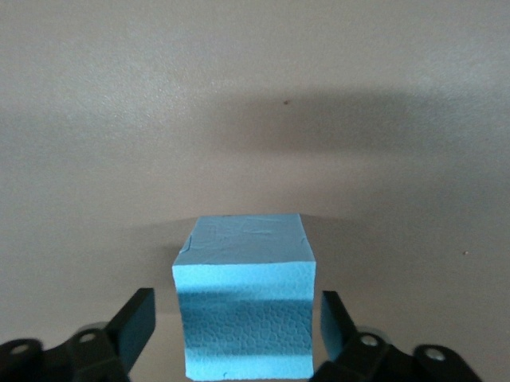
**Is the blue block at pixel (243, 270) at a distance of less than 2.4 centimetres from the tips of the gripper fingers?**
nope

